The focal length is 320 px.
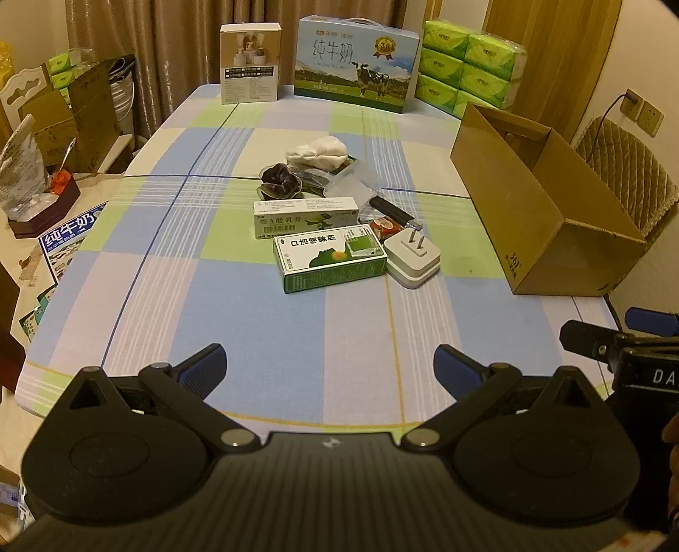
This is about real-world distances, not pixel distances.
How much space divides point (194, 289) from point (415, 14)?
1.43 metres

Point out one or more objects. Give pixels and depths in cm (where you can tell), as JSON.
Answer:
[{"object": "white product box", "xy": [251, 64], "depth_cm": 58.4}, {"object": "dark hair tie", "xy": [280, 185]}, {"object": "white-green box", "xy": [306, 219], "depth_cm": 38.1}, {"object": "milk carton case", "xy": [357, 64], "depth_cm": 62.5}, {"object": "white plug adapter", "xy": [413, 261], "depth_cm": 35.2}, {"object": "white cloth", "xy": [316, 153], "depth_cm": 45.1}]

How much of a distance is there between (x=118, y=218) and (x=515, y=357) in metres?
0.56

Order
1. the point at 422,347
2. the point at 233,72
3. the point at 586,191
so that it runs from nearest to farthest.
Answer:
the point at 422,347 → the point at 586,191 → the point at 233,72

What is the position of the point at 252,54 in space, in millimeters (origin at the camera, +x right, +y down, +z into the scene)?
(-173, -475, 566)

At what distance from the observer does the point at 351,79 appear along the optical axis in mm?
657

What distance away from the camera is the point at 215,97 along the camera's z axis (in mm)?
676

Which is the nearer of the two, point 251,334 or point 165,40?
point 251,334

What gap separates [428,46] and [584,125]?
663 mm

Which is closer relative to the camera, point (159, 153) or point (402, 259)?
point (402, 259)

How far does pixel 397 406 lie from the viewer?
0.27 meters

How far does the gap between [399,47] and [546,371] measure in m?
0.69

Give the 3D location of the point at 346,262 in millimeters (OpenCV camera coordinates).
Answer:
(16, -9, 337)

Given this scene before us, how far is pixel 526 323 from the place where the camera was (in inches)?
13.57

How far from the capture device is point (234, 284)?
34.0 centimetres

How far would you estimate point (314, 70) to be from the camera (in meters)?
0.65

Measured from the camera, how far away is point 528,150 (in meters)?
0.55

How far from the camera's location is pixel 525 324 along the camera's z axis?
343 millimetres
